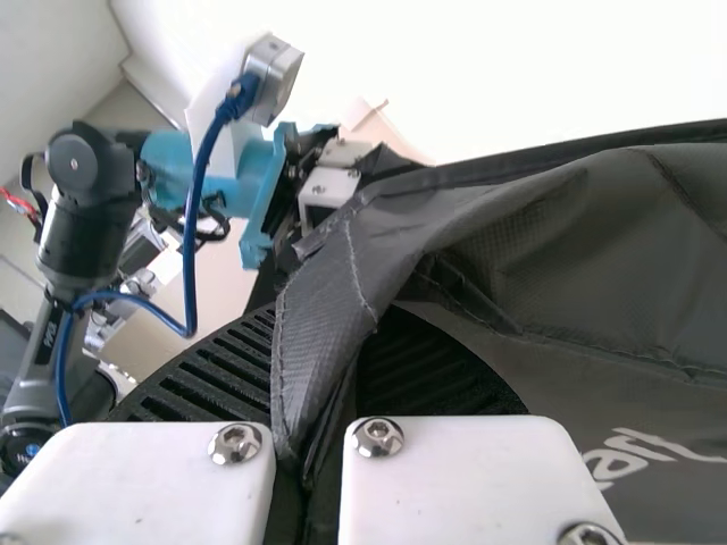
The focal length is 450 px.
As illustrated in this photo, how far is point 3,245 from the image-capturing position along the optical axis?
3366mm

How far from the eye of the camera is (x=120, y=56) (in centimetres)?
332.3

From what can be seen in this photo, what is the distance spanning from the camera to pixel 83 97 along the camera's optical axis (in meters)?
3.359

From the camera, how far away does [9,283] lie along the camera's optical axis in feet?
11.003

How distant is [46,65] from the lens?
2920mm

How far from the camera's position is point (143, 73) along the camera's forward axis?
3.336 meters

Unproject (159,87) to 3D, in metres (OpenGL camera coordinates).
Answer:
(-1.534, 1.378, -3.316)

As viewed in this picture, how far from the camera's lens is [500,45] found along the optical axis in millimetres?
816

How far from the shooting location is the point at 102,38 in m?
3.076

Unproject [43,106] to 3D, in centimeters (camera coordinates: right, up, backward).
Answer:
(-228.7, 118.2, -314.7)

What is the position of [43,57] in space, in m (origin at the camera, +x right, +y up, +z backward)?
(-2.078, 1.391, -2.862)

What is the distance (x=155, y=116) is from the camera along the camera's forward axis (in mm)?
3537
